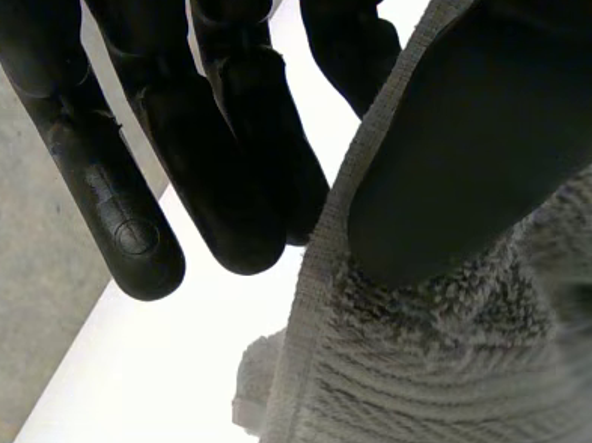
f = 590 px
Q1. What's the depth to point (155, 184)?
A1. 800 mm

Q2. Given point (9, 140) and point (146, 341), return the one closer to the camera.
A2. Point (146, 341)

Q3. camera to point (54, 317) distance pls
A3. 752 mm

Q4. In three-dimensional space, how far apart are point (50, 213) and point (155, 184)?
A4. 136 mm

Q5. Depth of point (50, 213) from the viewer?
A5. 739 mm

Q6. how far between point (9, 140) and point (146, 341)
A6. 299 mm

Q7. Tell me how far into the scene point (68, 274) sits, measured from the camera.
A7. 756 mm

